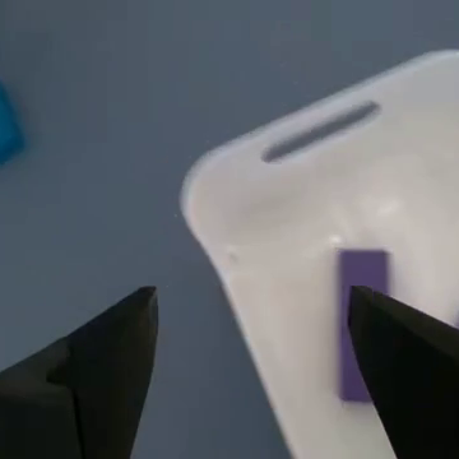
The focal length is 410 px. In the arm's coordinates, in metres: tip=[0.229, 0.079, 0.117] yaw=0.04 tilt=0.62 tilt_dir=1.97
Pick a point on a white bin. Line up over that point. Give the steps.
White bin: pixel (413, 166)
Where the gripper would land: (285, 313)
Gap right in the image ≈ 0.074 m
Gap up in the image ≈ 0.080 m
Image right, in the arm's axes = (cos(yaw), sin(yaw)) = (cos(0.04), sin(0.04)) = (0.999, 0.040)
Image up, in the arm's axes = (-sin(yaw), cos(yaw)) = (-0.040, 0.999)
Move = gap right × image right + gap up × image up = 0.074 × (0.999, 0.040) + 0.080 × (-0.040, 0.999) = (0.071, 0.083) m
New position = tip + move = (0.229, 0.079) + (0.071, 0.083) = (0.300, 0.162) m
Length of the move = √(0.071² + 0.083²) = 0.109 m
Already lined up (within 0.02 m)? 0.109 ≥ 0.02, so no
